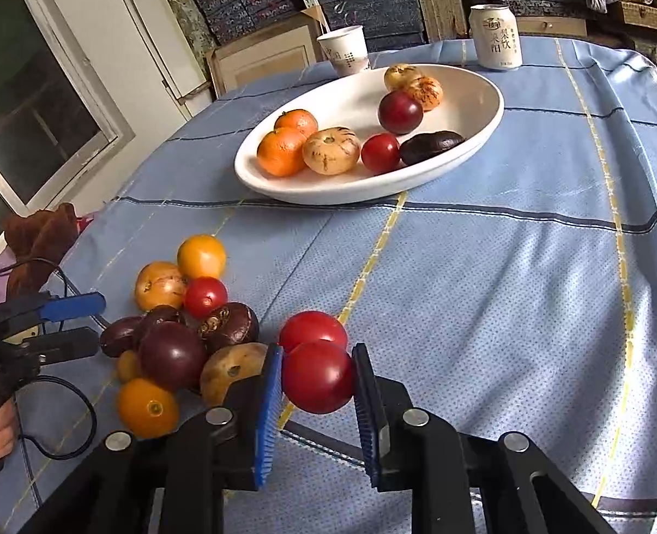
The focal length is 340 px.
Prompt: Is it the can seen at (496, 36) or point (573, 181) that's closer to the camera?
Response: point (573, 181)

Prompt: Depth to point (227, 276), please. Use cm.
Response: 24.6 centimeters

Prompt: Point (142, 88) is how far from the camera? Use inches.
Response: 47.1 inches

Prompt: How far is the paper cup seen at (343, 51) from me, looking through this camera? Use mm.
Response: 422 millimeters

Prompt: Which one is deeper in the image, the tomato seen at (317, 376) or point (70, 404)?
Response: point (70, 404)

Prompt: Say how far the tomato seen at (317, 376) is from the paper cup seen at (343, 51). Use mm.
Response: 473 millimeters

